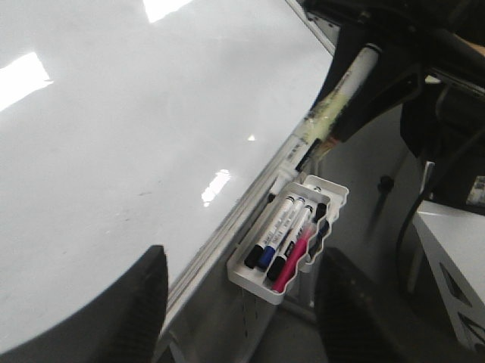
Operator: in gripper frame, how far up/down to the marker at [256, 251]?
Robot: Down by 22.2 cm
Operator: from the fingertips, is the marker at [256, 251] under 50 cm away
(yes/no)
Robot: Yes
